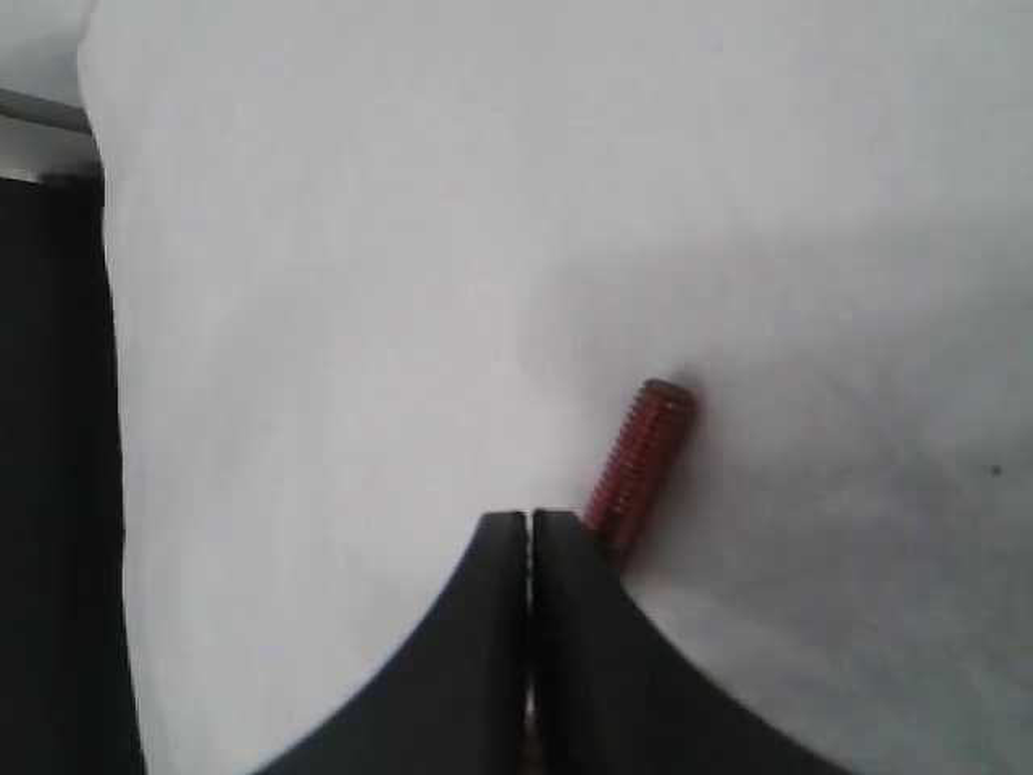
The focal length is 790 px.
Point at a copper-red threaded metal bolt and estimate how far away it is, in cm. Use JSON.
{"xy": [641, 456], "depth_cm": 12.8}
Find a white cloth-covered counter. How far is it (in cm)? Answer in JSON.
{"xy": [325, 242], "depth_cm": 23.0}
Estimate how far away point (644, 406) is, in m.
0.127
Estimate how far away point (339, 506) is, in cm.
21.1
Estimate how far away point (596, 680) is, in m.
0.073
